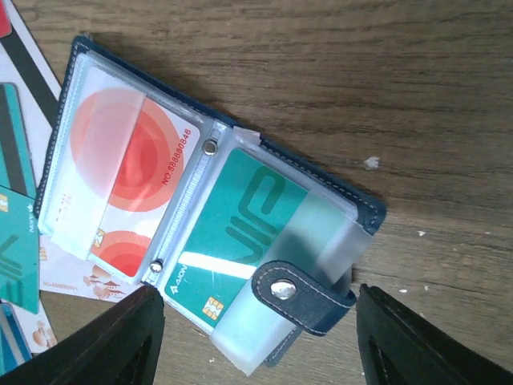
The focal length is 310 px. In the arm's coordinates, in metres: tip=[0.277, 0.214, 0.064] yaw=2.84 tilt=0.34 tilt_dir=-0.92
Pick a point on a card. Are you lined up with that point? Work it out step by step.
Card: pixel (20, 236)
Spot straight below the gripper: (279, 265)
Error right in the picture ≈ -0.167 m
Error up in the picture ≈ -0.015 m (as if seen from straight overhead; perspective puts the point's pixel above the landing spot)
Picture right, in the arm's axes = (cos(yaw), sin(yaw)) = (cos(2.84), sin(2.84)) = (-0.955, 0.297)
Picture up, in the arm's axes = (-sin(yaw), cos(yaw)) = (-0.297, -0.955)
Move = error right × picture right + error up × picture up = -0.167 × (-0.955, 0.297) + (-0.015) × (-0.297, -0.955) = (0.164, -0.035) m
Target = tip + move = (0.277, 0.214) + (0.164, -0.035) = (0.441, 0.179) m
Distance to move = √(0.164² + (-0.035)²) = 0.168 m
Lined up (within 0.02 m)? 0.168 ≥ 0.02, so no
